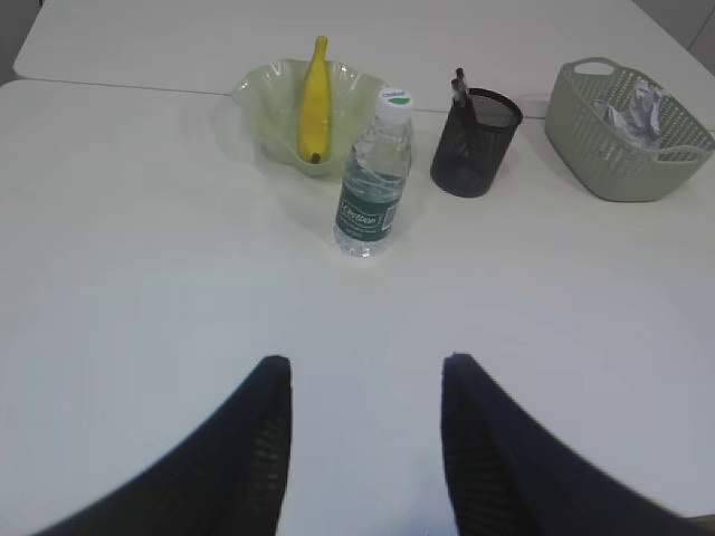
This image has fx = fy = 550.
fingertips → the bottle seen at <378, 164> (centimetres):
39.1
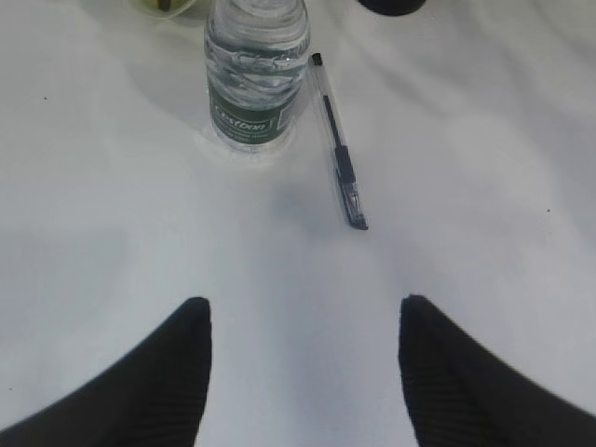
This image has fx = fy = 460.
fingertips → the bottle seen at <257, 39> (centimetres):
16.4
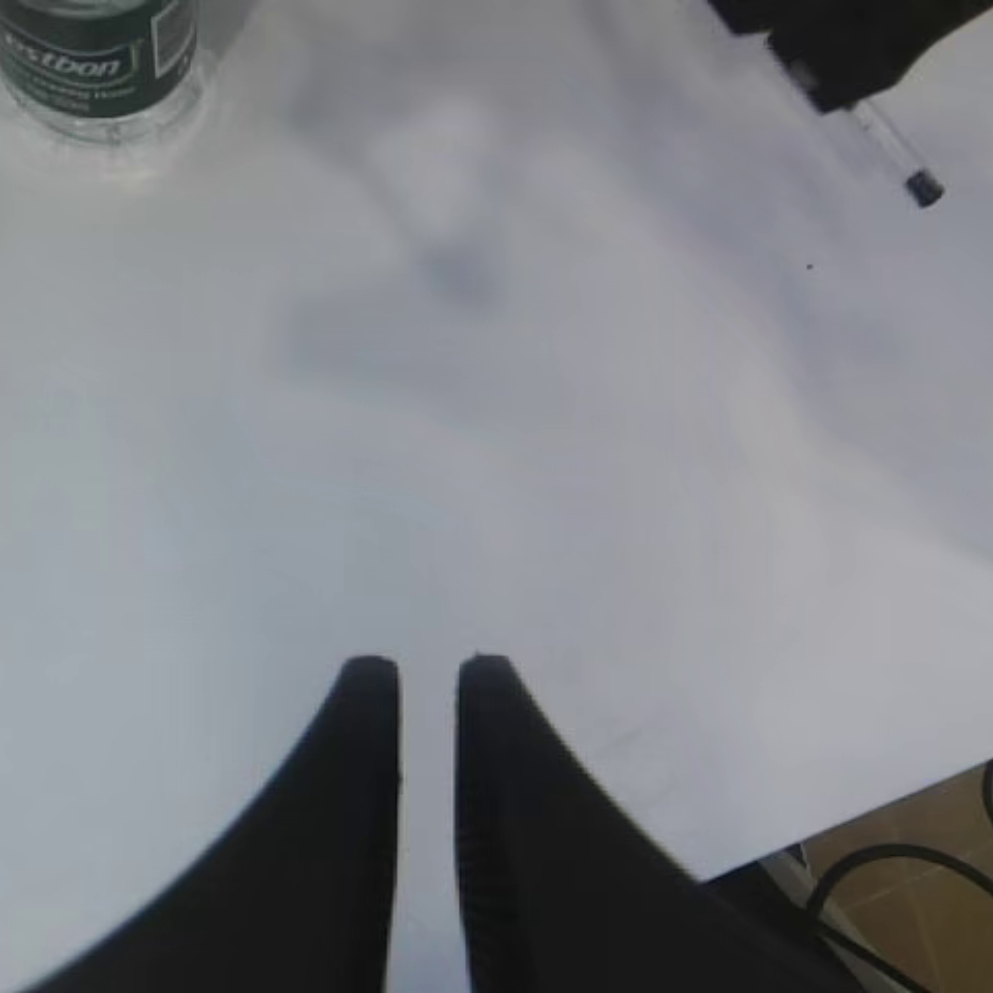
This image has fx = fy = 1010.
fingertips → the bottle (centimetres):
21.6
